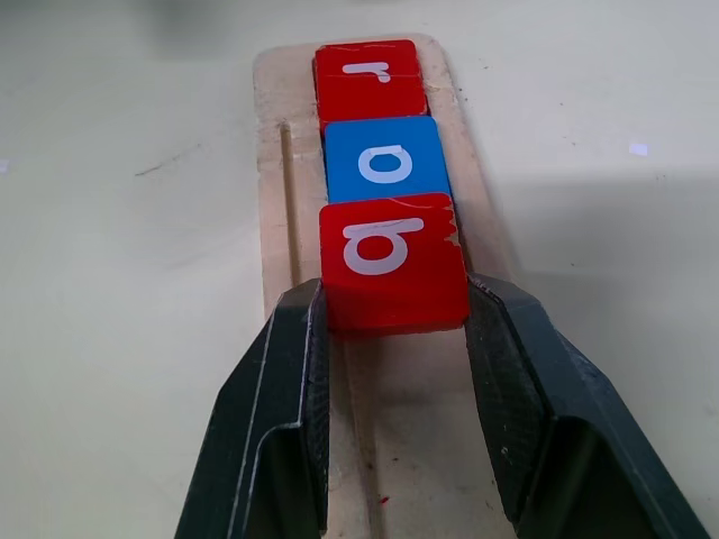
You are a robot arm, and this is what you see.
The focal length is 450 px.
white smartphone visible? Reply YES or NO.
NO
